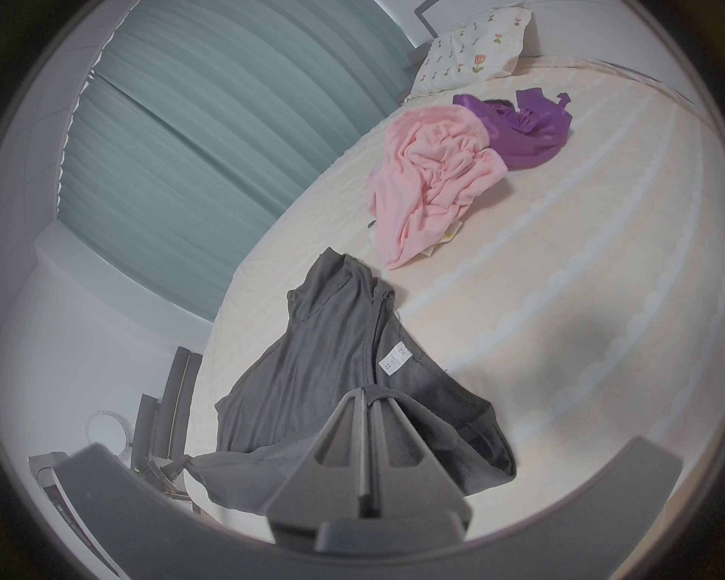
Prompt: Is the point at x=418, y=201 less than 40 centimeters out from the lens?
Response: Yes

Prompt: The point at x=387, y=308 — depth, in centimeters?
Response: 22 centimeters

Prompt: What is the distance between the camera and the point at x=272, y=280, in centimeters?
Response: 59 centimeters

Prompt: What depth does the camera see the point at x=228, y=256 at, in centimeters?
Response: 159 centimeters

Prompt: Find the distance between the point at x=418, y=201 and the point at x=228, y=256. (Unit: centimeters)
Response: 191 centimeters

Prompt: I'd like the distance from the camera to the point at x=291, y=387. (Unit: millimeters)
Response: 269 millimeters

